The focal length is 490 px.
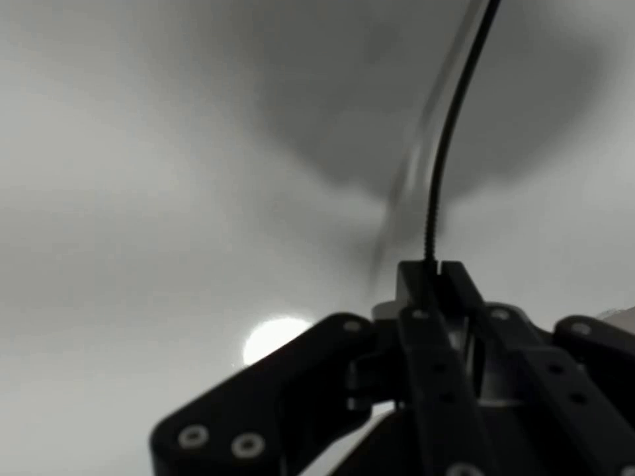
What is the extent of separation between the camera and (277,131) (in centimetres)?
18.7

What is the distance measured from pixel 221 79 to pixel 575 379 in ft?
0.498

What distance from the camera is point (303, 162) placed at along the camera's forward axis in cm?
19.1

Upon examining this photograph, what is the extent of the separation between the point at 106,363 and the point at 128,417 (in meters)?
0.028

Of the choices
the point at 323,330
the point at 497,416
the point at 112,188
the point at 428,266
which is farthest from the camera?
the point at 112,188

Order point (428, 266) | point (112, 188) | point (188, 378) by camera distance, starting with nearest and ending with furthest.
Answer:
point (428, 266) < point (112, 188) < point (188, 378)

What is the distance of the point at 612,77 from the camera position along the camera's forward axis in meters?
0.181

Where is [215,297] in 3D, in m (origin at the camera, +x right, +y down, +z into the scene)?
(-0.042, 0.025, 0.206)

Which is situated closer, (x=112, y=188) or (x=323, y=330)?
(x=323, y=330)

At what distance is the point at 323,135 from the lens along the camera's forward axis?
0.616 feet

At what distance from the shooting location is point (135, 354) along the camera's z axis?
0.213 m

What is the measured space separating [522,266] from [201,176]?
13.7 cm

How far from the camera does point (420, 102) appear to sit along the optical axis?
185 millimetres

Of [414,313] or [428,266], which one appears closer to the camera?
[414,313]

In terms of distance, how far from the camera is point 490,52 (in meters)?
0.179

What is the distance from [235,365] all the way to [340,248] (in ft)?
0.231

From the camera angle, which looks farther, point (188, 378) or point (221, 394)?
point (188, 378)

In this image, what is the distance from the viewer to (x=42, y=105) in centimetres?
18.5

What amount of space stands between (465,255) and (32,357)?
0.188m

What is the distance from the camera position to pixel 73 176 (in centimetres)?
19.2

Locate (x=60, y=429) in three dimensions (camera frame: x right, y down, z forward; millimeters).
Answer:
(-114, 85, 223)

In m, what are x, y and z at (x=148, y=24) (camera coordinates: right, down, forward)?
(-0.060, -0.076, 0.178)
